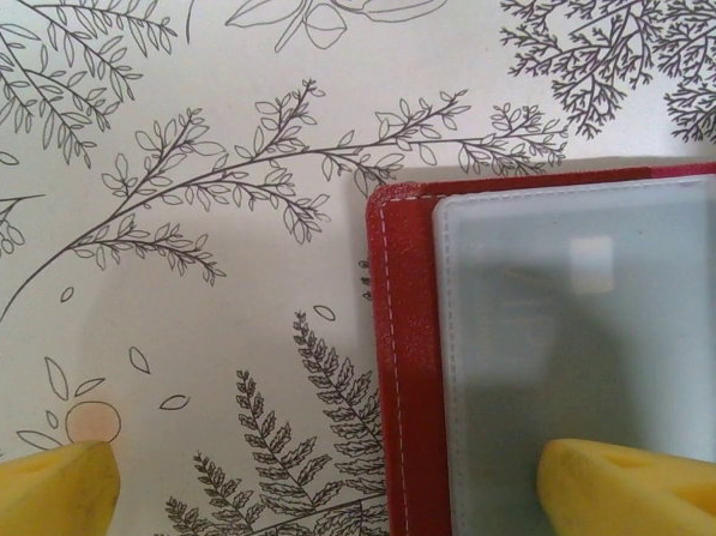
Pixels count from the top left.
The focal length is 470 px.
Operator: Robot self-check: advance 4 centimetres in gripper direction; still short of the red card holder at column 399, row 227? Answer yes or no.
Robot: no
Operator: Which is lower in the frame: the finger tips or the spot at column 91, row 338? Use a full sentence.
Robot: In the frame, the finger tips appear lower than the spot at column 91, row 338.
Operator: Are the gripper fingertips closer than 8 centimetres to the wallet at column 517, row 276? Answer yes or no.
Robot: yes
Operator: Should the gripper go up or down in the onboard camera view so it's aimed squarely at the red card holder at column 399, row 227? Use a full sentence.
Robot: In this camera frame, the fingers aim at the red card holder at column 399, row 227 once they move up.
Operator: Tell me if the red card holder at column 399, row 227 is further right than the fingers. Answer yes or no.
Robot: yes
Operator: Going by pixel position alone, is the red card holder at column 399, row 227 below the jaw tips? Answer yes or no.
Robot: No.
